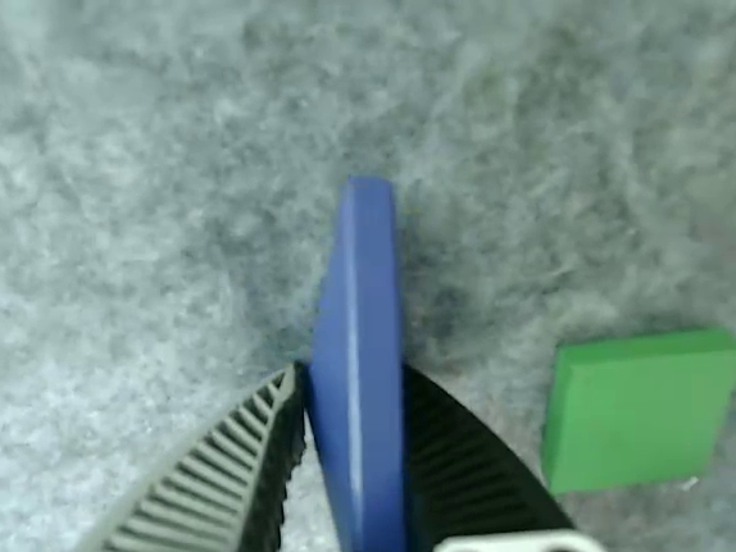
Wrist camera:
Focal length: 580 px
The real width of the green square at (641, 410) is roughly 3.6 cm.
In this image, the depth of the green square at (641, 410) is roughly 11.9 cm.
